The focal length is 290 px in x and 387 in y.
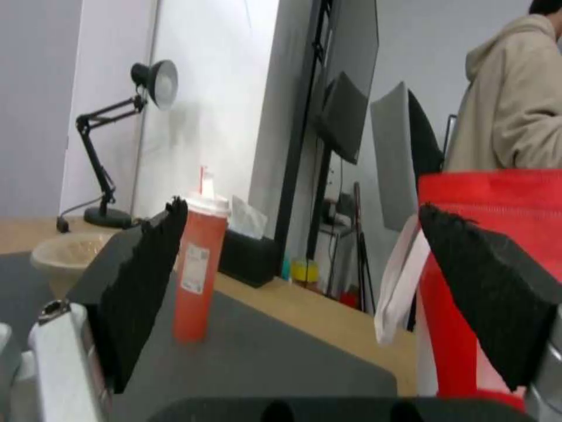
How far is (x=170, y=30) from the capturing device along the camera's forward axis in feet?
3.70

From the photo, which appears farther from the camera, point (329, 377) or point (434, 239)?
point (329, 377)

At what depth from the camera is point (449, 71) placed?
2.75 metres

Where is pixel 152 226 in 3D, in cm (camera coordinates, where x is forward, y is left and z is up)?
(9.8, 4.5, -0.4)

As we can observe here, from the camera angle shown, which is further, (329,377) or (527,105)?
(527,105)

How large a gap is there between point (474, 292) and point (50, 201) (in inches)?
63.80

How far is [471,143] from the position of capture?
3.345 ft

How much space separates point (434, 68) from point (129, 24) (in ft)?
9.02

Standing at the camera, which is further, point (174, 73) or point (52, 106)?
point (52, 106)

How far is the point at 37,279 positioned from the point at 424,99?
3.13m

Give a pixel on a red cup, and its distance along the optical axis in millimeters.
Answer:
(198,264), 473 millimeters

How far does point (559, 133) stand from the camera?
0.79 meters

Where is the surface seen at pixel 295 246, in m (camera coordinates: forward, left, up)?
(1.415, -0.070, -0.132)

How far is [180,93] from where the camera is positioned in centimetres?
110.9

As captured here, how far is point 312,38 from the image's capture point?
1.02 m

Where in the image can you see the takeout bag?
(497, 228)

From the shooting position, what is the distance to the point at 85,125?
1010 mm

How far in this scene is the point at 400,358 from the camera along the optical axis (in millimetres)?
664

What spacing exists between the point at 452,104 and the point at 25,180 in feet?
10.58
